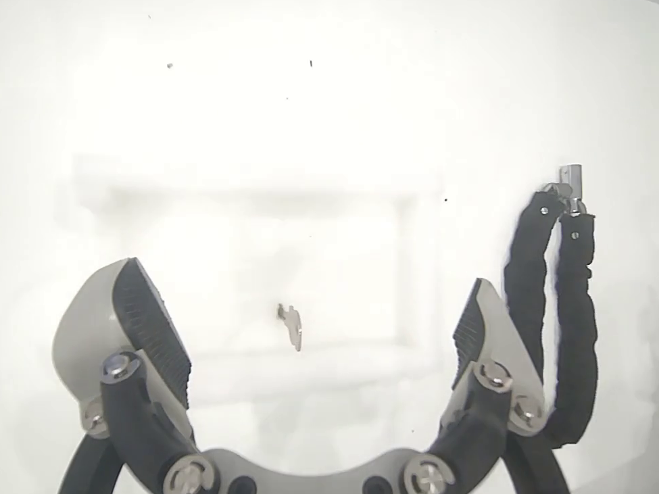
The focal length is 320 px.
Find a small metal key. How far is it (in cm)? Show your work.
Position in the image: (293, 328)
Edge pixels: (281, 303), (302, 341)
Apparent size = sqrt((302 - 281)^2 + (341 - 303)^2) = 43 px
Real size: about 3.3 cm
Depth = focal length * real size / apparent size = 320 * 3.3 / 43 = 24.6 cm
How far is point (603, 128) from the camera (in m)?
0.35
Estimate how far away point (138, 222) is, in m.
0.22
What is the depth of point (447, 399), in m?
0.31
